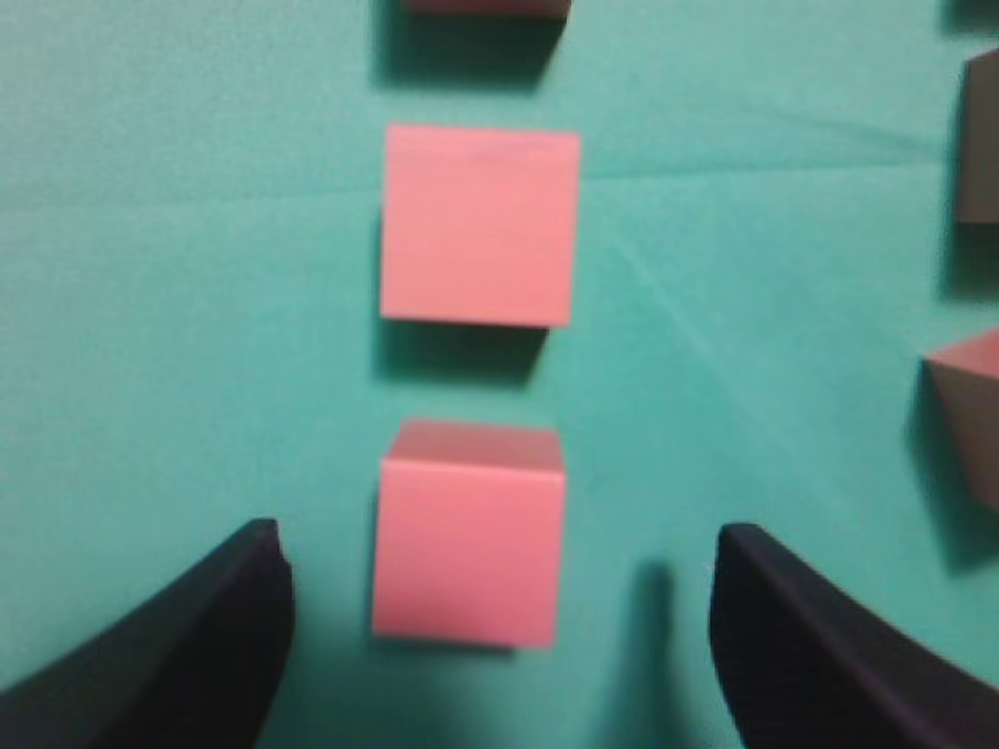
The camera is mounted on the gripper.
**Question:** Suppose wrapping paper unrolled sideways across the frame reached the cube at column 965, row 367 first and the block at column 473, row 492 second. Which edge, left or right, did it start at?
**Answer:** Right

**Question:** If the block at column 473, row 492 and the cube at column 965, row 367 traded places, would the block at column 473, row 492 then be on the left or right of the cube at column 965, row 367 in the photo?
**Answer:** Right

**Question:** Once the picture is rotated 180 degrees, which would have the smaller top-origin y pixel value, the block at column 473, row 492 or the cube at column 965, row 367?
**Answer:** The block

